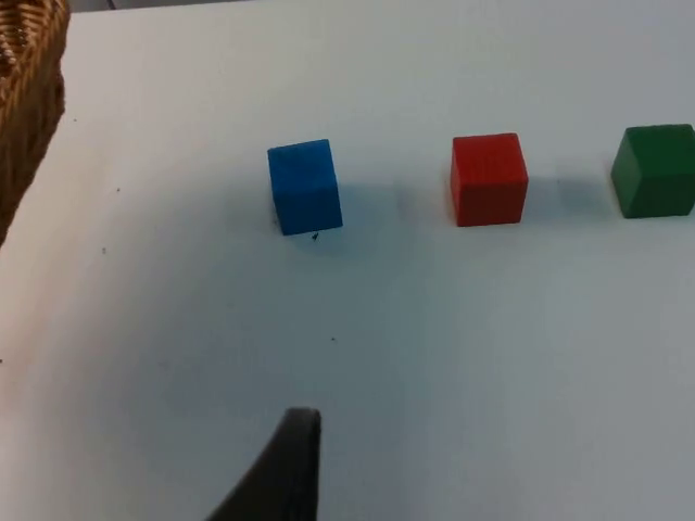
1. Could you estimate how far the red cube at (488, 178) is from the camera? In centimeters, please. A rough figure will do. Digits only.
47
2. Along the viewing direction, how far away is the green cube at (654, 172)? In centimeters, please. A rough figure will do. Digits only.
46
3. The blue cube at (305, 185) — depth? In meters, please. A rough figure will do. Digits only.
0.49
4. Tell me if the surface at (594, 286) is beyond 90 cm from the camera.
No.
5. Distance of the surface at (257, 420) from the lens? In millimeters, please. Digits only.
436
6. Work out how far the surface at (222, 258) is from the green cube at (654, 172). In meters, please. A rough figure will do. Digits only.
0.32
